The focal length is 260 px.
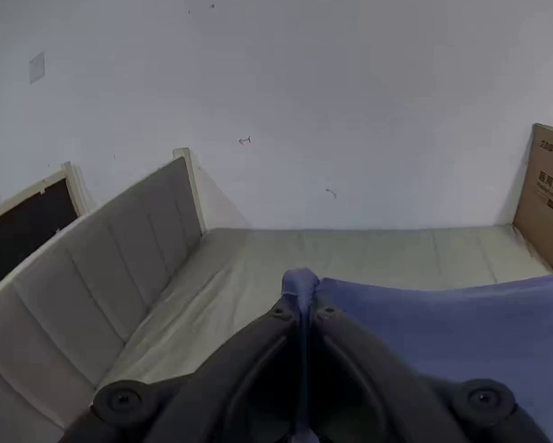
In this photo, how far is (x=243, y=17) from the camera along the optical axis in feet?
2.380

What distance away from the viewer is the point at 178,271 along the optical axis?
93.0cm

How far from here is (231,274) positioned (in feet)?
2.920

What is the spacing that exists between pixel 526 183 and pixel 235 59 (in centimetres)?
137.1

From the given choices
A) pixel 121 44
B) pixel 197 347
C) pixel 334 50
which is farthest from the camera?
pixel 121 44

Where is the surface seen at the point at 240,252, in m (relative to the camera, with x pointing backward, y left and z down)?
(-1.004, 0.141, 0.122)

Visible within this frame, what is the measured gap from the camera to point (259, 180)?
1.037m

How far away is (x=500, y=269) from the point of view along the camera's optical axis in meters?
0.685

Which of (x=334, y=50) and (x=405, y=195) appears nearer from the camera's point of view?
(x=334, y=50)

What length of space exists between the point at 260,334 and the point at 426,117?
38.64 inches

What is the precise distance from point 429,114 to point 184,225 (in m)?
1.036

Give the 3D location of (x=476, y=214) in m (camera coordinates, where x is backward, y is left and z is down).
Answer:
(-0.920, -0.890, -0.005)

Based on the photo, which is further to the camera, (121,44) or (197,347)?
(121,44)

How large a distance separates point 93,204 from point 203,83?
1.028 m

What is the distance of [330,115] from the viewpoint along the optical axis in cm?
85.5

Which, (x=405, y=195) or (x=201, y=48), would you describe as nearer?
(x=201, y=48)

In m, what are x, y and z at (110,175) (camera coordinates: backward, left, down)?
(-1.180, 0.889, -0.216)

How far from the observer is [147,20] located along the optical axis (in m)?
0.768

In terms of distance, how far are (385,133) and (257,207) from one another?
60.4 centimetres

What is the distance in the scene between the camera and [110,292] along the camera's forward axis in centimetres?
60.2

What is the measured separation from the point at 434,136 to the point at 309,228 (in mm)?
643

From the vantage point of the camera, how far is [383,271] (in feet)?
2.654

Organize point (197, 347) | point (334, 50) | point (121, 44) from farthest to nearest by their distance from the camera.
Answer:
1. point (121, 44)
2. point (334, 50)
3. point (197, 347)
